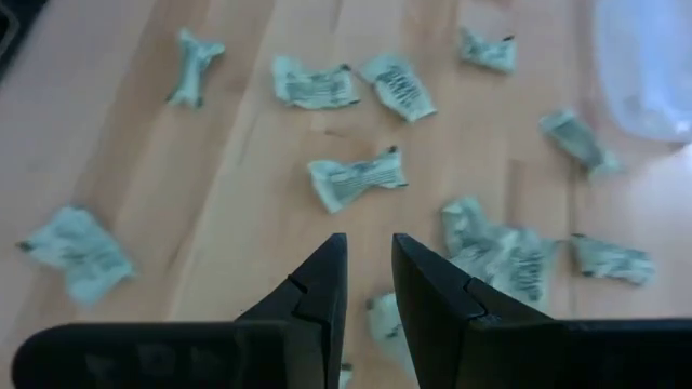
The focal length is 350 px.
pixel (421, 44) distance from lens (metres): 0.250
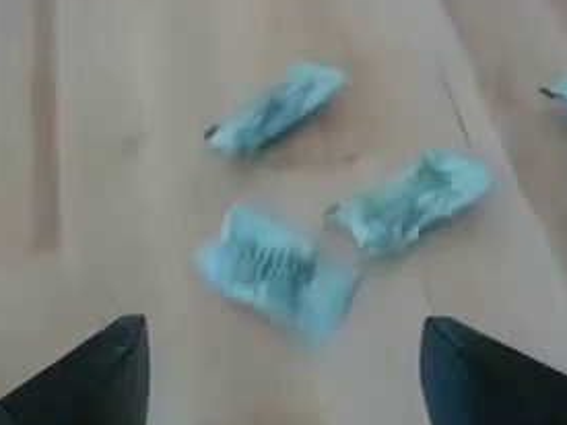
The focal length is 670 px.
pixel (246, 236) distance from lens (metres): 0.247
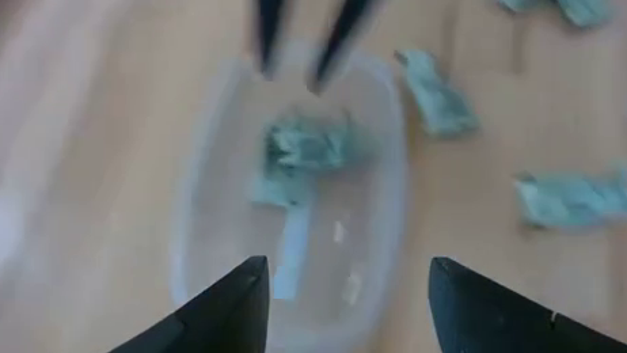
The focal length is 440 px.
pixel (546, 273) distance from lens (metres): 0.204
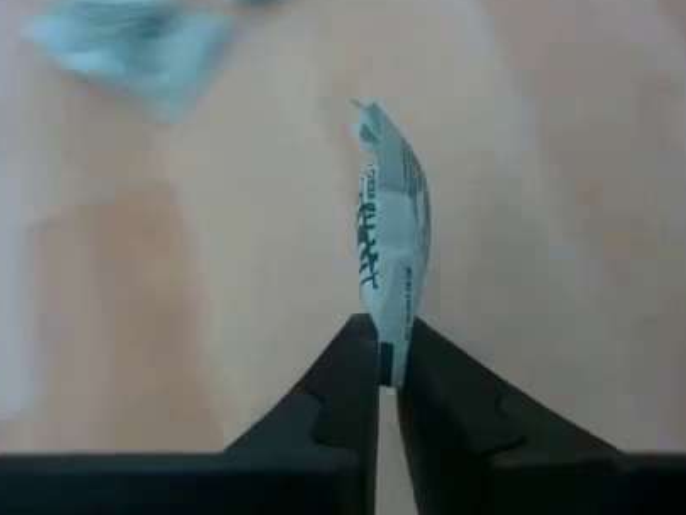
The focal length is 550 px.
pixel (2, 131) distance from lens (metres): 0.153
